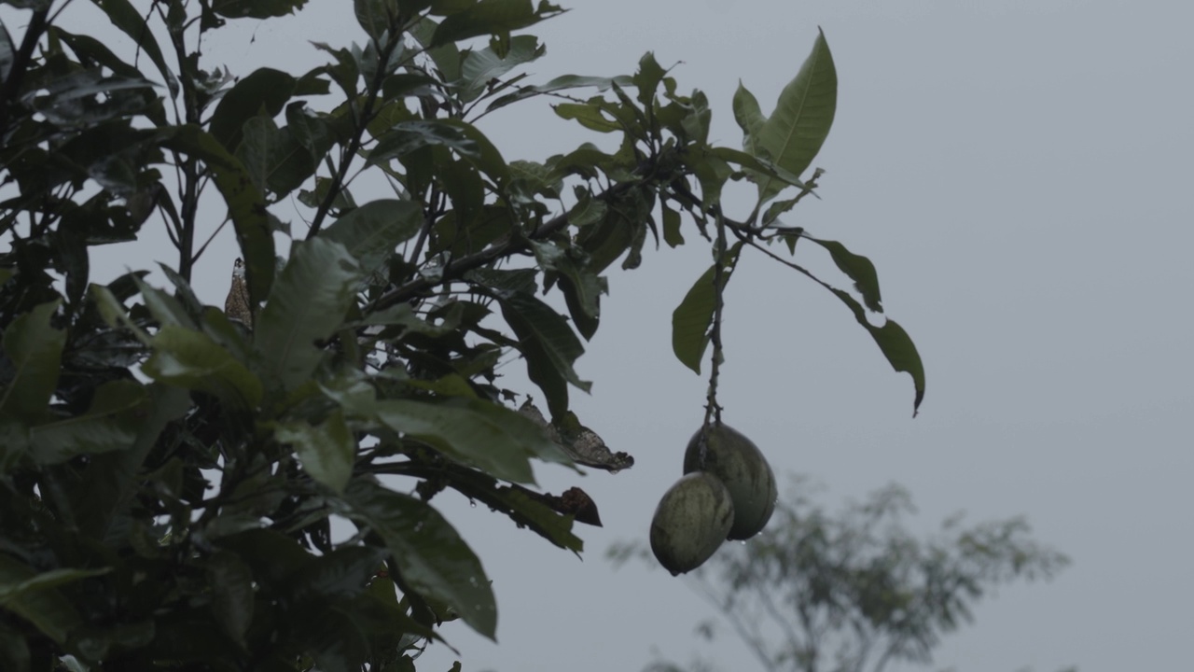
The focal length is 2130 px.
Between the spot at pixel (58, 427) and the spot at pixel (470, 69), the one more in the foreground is the spot at pixel (58, 427).
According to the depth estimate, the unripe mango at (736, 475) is 2.05 metres from the camera.
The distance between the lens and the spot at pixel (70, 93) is 1.81 metres.
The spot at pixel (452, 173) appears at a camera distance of 2.00 metres.
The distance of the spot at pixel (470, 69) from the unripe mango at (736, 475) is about 0.48 metres.
